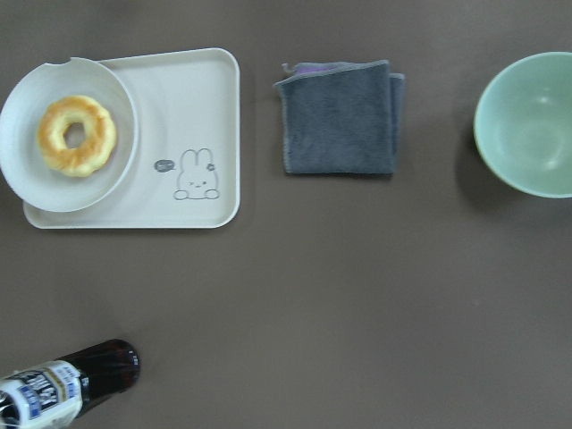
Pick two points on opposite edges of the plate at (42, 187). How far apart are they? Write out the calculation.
Actual size: about 19.6 cm
Edge pixels: (69, 62), (69, 211)
Size in the image = 211 - 62 = 149 px
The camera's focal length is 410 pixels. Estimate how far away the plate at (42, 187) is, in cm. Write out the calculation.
Depth = focal length * actual size / size in the image = 410 * 19.6 / 149 = 53.9 cm
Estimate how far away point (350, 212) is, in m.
0.46
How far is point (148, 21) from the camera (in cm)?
54.4
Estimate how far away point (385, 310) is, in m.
0.45
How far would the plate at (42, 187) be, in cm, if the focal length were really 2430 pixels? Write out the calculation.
Depth = focal length * actual size / size in the image = 2430 * 19.6 / 149 = 319.7 cm
